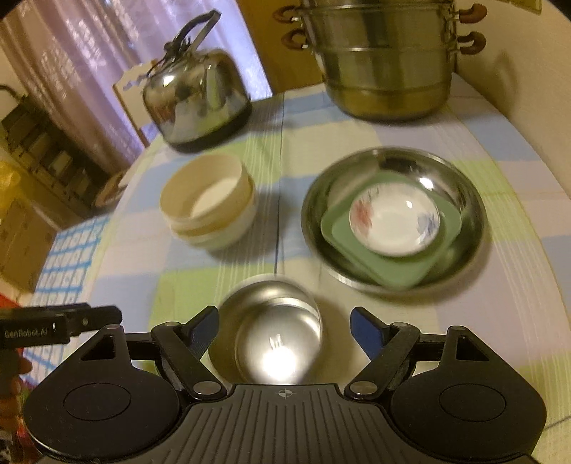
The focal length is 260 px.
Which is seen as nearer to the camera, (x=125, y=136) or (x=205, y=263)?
(x=205, y=263)

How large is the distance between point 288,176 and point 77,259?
3.660ft

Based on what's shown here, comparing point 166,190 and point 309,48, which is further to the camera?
point 309,48

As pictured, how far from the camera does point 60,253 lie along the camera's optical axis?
1.060 m

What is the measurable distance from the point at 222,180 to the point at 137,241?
20.0 cm

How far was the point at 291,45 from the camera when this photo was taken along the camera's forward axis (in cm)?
40.6

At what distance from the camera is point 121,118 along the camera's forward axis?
4.599ft

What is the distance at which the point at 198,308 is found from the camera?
0.312 m

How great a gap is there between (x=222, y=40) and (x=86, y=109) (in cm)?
107.7

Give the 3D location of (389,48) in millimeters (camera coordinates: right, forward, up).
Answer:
(151, 284, 284)

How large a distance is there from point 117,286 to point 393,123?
543 mm

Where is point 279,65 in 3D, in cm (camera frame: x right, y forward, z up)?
(-1.2, 53.5, 43.4)

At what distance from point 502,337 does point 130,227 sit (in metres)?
0.587

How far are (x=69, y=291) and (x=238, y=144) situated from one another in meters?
0.975

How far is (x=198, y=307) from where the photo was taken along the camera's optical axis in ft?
1.025

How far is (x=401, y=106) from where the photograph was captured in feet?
1.178

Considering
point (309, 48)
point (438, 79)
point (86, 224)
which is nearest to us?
point (438, 79)

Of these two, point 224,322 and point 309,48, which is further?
point 309,48

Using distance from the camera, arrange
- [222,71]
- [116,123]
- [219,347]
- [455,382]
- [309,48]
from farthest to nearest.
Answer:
[116,123]
[222,71]
[309,48]
[219,347]
[455,382]

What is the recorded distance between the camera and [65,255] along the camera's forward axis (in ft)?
3.350

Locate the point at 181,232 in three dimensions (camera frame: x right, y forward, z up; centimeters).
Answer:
(-11.9, 29.3, 1.7)

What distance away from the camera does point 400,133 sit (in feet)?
1.268

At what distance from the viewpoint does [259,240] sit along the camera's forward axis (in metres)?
0.346
